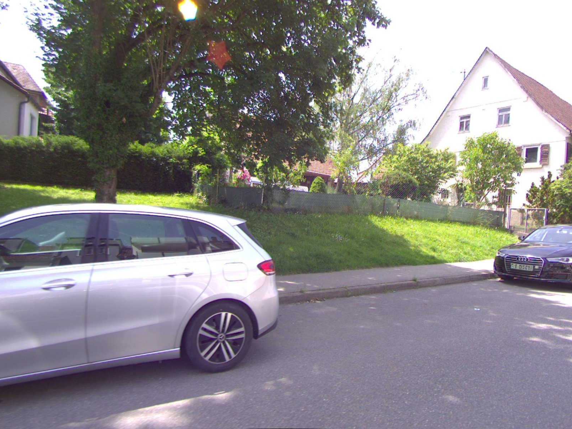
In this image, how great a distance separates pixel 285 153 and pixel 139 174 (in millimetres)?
8643

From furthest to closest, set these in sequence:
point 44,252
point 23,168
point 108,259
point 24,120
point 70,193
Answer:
point 24,120
point 23,168
point 70,193
point 44,252
point 108,259

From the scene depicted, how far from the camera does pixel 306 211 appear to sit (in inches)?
477

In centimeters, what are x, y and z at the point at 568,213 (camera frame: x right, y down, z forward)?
(1519, -4, 1883)

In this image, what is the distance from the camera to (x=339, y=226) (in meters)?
11.2

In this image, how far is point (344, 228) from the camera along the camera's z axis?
1116 cm

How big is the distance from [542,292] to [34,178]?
18.1m

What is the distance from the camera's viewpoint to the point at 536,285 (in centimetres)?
793

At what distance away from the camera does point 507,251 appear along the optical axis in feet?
28.5

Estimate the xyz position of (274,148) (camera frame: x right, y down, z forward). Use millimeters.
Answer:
(-375, -1985, 11034)

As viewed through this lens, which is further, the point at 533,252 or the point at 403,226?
the point at 403,226

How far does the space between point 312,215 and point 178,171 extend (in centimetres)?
839

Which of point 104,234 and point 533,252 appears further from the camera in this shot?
point 533,252

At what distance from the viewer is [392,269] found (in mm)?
8781

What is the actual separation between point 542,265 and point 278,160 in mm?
7337

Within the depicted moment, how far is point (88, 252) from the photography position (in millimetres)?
2855

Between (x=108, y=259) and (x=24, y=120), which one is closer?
(x=108, y=259)

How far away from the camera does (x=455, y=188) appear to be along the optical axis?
2436cm

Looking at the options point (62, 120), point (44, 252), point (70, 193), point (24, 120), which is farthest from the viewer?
point (62, 120)

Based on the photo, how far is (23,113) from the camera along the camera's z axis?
742 inches

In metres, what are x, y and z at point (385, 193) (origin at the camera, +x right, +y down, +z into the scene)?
(4.31, -0.88, 15.23)

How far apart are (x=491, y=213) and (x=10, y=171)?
21079mm

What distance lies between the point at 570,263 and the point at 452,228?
583 cm
